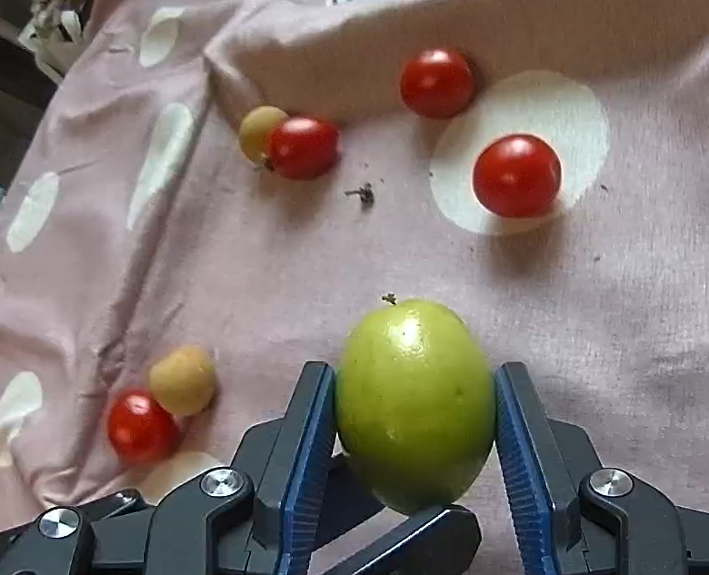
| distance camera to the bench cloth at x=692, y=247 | 13.9 cm |
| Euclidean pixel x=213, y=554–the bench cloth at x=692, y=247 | 14.3 cm |
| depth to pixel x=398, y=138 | 22.4 cm |
